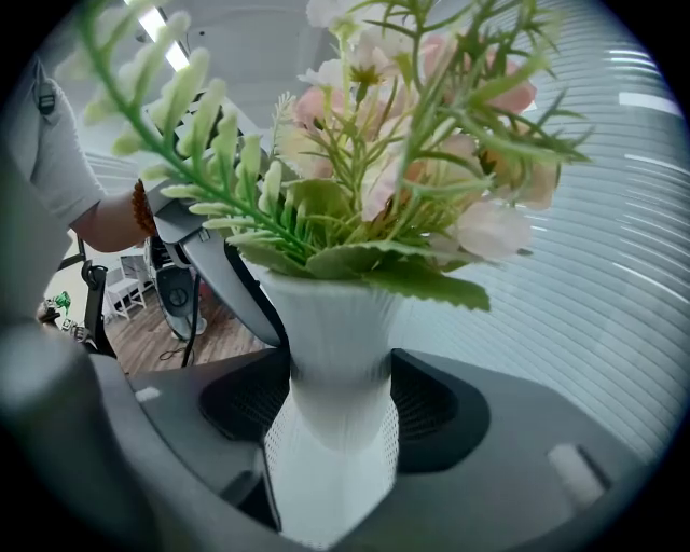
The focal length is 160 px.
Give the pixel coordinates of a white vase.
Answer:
(329, 325)

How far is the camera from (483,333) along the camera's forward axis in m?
0.334
